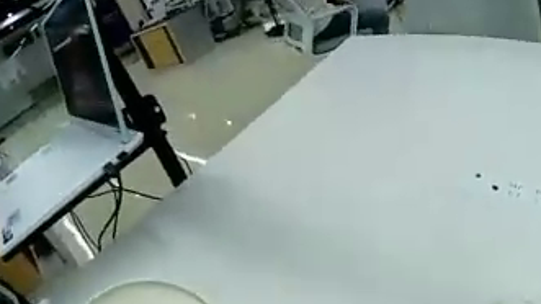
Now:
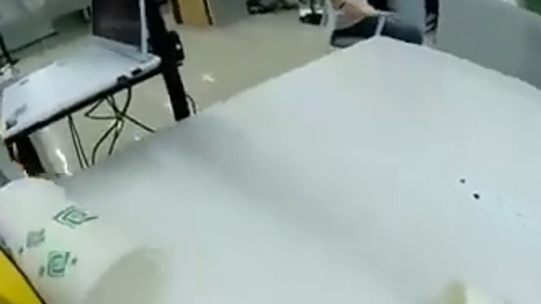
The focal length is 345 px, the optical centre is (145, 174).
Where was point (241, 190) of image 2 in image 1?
[257, 254]
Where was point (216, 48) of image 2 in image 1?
[193, 87]
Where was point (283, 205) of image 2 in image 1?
[304, 260]
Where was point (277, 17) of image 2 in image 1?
[243, 38]
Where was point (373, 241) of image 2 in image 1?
[403, 275]
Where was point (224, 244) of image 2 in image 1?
out of view
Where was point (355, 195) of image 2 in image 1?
[374, 229]
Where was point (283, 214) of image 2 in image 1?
[306, 271]
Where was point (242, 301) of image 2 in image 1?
out of view
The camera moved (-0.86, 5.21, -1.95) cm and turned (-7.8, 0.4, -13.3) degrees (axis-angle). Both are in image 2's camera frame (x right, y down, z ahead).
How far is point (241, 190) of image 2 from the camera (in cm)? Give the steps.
In image 1: (257, 254)
Lens distortion: too large to triangulate
Depth ≈ 44.1 cm
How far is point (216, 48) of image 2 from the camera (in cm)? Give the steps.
In image 1: (193, 87)
Lens distortion: too large to triangulate
Depth ≈ 356.9 cm
